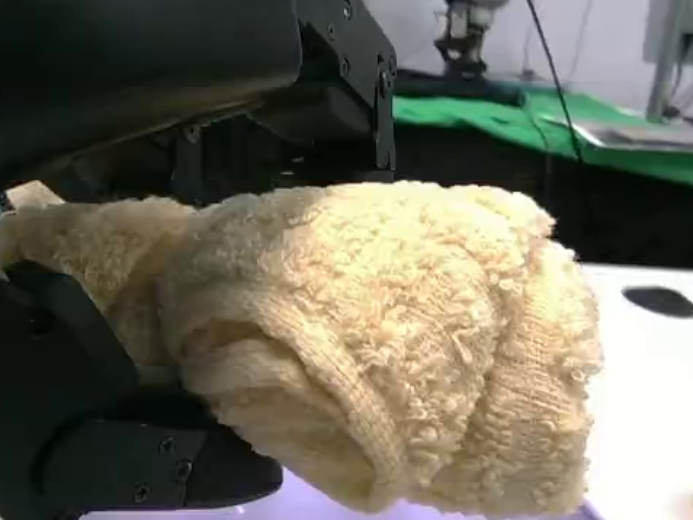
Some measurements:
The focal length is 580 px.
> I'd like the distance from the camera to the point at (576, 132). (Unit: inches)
29.7 inches
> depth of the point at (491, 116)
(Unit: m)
0.749 meters
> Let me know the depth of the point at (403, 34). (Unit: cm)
161.8 centimeters
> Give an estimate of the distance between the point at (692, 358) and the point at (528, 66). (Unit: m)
1.369 meters
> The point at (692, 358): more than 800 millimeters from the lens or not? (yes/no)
no
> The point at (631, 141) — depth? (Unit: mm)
734 millimeters
